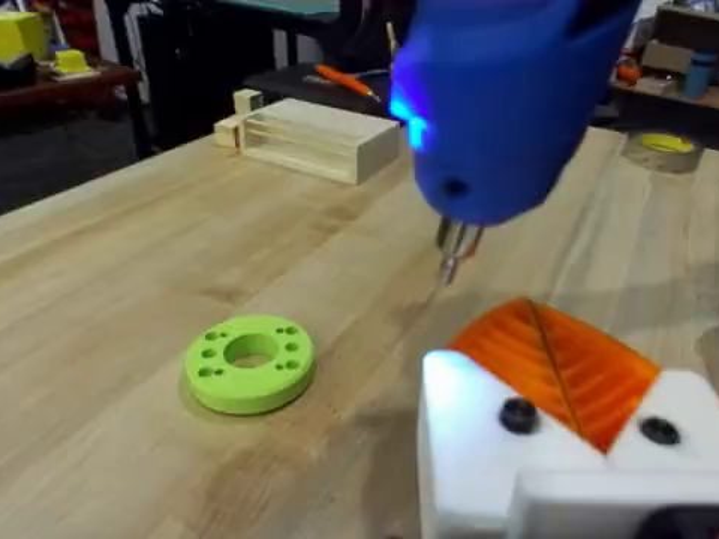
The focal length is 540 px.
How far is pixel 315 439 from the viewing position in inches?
13.83

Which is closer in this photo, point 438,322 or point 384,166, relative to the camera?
point 438,322

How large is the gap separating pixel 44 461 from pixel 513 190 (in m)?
0.34

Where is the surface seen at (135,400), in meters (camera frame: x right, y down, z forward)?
(-0.151, 0.089, 0.380)

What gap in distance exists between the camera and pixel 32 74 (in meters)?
1.38

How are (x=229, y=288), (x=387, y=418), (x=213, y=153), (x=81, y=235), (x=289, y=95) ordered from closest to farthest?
(x=387, y=418) → (x=229, y=288) → (x=81, y=235) → (x=213, y=153) → (x=289, y=95)

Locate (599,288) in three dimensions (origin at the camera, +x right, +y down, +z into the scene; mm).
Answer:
(227, 18, 499)

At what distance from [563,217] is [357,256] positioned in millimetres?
257

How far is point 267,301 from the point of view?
476mm

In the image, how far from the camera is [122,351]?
0.42 m

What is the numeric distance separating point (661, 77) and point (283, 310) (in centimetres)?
220.0

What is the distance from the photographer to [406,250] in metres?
0.55

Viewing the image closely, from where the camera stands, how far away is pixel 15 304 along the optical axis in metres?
0.47

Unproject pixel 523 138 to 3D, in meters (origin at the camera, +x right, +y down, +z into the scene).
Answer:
(0.033, -0.026, 0.107)

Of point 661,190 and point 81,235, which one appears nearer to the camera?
point 81,235

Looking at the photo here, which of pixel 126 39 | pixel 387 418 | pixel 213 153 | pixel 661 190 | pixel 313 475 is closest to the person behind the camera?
pixel 313 475

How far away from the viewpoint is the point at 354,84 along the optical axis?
81.4cm

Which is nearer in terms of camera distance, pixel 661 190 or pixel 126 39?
pixel 661 190

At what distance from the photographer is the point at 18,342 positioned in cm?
43.1

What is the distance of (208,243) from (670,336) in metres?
0.43

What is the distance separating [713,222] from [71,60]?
5.040 ft

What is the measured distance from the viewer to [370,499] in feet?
1.04

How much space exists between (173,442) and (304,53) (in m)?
2.51
